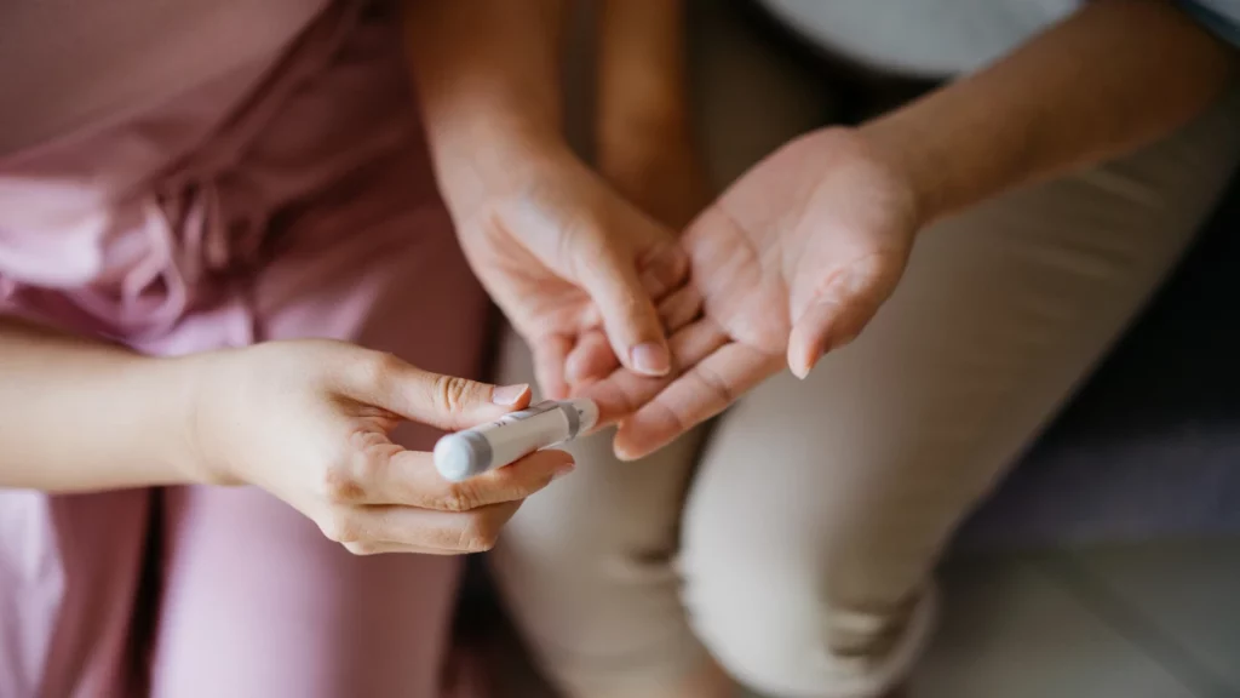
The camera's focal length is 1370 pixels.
Q1. camera to the lancing device distance pls
Measure in millimetres.
A1. 637

